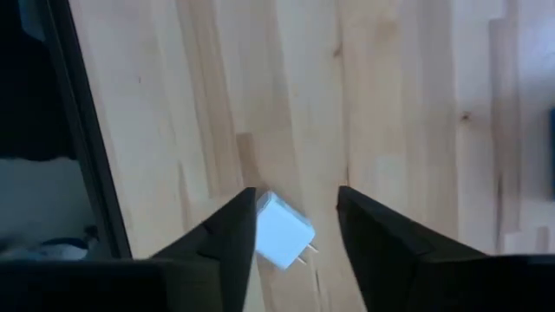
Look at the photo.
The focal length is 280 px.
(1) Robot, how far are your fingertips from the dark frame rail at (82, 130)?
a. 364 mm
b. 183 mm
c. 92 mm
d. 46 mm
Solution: b
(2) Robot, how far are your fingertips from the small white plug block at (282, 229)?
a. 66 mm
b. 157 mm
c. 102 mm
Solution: c
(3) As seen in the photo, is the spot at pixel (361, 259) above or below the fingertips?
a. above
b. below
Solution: b
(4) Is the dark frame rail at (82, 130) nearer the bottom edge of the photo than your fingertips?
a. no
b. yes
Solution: a
